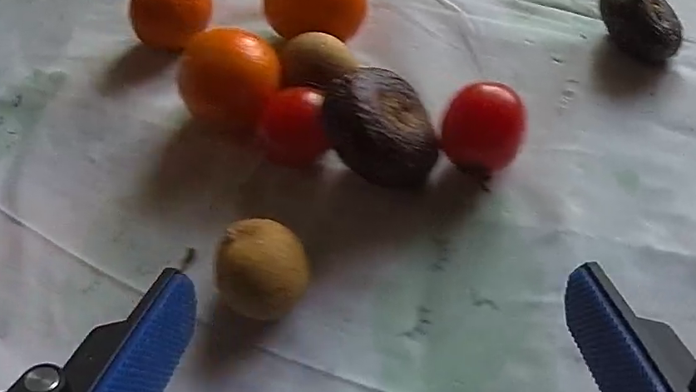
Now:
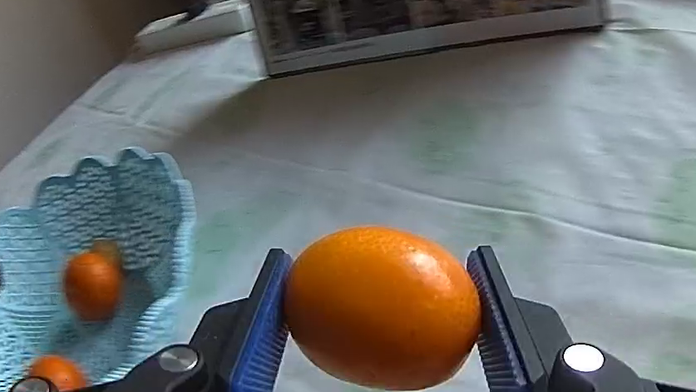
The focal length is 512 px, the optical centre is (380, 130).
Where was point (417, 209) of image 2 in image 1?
out of view
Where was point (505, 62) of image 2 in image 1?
out of view
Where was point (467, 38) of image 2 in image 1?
out of view
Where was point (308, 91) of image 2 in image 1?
out of view
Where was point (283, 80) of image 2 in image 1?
out of view
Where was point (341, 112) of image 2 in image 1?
out of view
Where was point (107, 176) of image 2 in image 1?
out of view
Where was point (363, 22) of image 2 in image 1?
out of view
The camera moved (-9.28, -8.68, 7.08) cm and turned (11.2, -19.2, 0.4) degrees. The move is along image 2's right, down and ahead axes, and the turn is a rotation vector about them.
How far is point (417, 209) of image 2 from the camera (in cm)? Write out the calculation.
Match in image 1: out of view, so can't triangulate
Depth ≈ 27.3 cm
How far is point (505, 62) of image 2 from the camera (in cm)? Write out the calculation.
Match in image 1: out of view, so can't triangulate
Depth ≈ 36.1 cm
